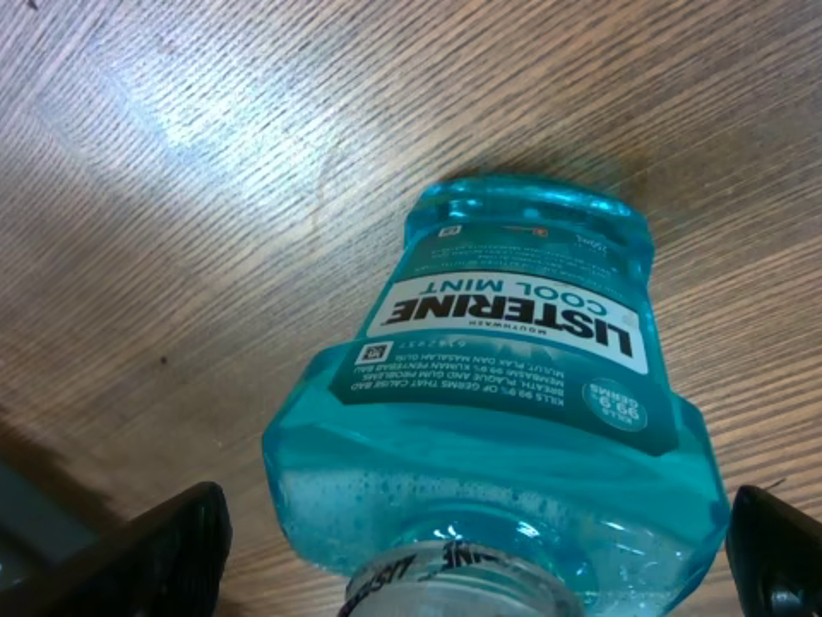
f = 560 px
* **three-part TCP move to the teal mouthwash bottle (cm):** right 0.2 / up 1.9 / back 1.1
